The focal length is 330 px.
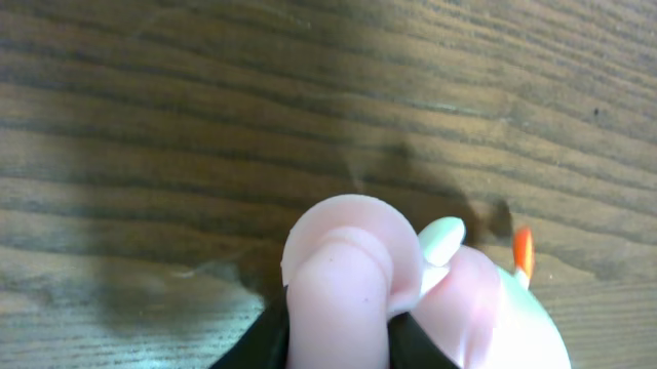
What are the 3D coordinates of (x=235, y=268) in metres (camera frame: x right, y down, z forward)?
(-0.030, 0.027, 0.108)

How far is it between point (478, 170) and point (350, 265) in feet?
0.27

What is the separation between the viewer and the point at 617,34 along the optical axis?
14.4cm

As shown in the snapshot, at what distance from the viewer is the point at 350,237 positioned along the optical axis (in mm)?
85

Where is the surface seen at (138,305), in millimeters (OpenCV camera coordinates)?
(-58, 37, 101)

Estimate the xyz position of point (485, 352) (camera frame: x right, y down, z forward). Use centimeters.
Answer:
(4.5, 4.9, 9.6)

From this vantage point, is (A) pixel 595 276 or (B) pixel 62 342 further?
(A) pixel 595 276

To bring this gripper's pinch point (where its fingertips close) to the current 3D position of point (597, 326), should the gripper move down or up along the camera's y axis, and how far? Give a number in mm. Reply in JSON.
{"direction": "down", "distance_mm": 39}

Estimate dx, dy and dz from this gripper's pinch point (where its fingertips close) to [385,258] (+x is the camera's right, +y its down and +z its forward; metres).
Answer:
(0.015, -0.015, -0.011)

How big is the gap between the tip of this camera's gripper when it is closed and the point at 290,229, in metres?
0.03

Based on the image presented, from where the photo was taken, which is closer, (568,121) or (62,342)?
(62,342)

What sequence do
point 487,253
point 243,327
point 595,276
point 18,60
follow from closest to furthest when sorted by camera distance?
point 18,60, point 243,327, point 487,253, point 595,276

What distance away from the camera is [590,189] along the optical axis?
152 millimetres

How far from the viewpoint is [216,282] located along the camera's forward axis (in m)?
0.11

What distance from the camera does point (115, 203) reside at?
0.10 meters

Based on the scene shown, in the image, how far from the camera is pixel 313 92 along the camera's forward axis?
0.11 m

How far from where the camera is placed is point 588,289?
0.531 ft

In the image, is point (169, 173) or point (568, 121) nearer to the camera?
point (169, 173)

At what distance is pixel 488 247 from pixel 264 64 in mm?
113

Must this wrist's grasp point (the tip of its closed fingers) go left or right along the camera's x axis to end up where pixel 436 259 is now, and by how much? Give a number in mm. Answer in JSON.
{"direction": "right", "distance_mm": 37}

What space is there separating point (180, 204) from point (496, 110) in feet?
0.39

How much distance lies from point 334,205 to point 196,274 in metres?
0.05

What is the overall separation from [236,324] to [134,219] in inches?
1.83

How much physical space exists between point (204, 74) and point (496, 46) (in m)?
0.11

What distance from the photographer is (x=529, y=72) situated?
0.13 metres

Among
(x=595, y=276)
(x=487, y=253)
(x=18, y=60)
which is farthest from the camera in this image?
(x=595, y=276)

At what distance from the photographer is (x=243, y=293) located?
0.360 feet
